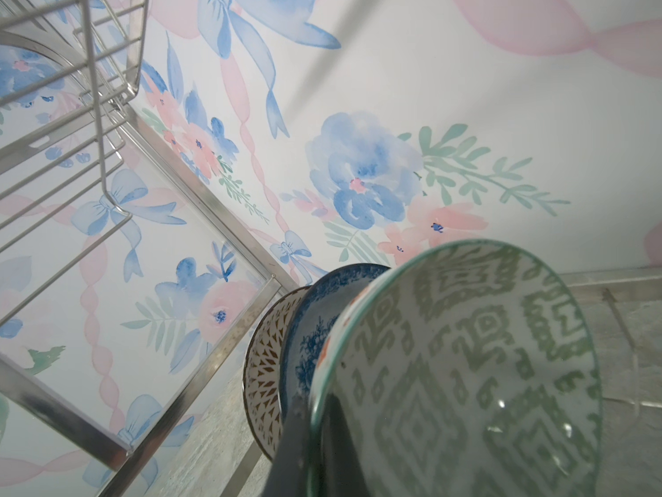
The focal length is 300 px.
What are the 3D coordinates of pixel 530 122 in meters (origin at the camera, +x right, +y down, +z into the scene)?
(0.138, -0.082, 0.213)

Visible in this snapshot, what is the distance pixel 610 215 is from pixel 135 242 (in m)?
0.678

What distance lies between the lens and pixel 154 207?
59.2 centimetres

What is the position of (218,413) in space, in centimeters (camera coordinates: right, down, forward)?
(-19.4, 26.3, 50.5)

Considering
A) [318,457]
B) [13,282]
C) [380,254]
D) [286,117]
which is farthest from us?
[13,282]

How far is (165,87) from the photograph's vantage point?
17.60 inches

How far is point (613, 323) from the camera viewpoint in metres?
0.203

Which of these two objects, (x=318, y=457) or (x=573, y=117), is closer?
(x=318, y=457)

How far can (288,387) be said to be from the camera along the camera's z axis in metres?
0.158

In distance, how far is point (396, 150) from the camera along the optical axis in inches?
11.46

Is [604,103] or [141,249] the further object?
[141,249]

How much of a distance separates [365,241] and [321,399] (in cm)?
33.7

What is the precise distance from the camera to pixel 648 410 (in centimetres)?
16.5

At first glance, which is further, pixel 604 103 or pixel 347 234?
pixel 347 234

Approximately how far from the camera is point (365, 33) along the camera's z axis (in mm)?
235

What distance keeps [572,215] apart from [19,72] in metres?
0.830

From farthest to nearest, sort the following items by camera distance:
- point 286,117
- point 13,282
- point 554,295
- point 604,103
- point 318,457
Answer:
point 13,282 > point 286,117 > point 604,103 > point 554,295 > point 318,457

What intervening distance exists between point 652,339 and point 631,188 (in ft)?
0.293

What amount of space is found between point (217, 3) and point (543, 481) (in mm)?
411

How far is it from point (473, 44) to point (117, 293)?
0.634 meters

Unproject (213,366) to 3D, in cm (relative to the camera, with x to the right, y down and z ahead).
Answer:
(-9.2, 8.6, 23.0)

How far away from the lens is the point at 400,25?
8.57 inches

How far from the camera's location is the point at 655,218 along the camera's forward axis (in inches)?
8.17
